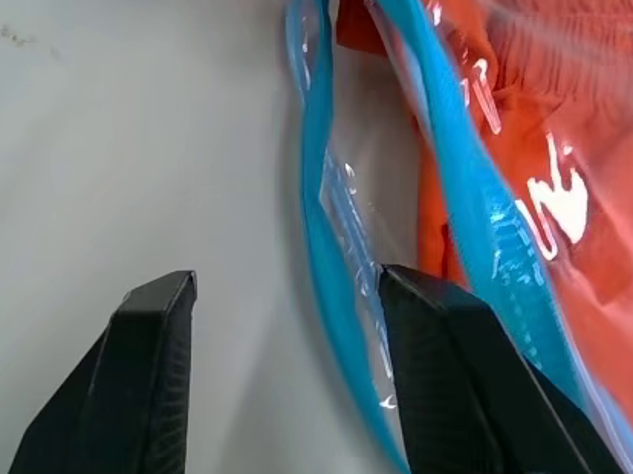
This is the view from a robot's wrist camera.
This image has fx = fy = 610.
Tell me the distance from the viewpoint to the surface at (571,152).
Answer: Roughly 168 mm.
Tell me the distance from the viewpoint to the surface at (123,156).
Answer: Roughly 179 mm.
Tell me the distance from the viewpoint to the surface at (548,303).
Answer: Roughly 117 mm.
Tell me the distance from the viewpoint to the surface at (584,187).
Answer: Roughly 165 mm.
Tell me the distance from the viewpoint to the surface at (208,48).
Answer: Roughly 206 mm.
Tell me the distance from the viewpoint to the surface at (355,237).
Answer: Roughly 168 mm.
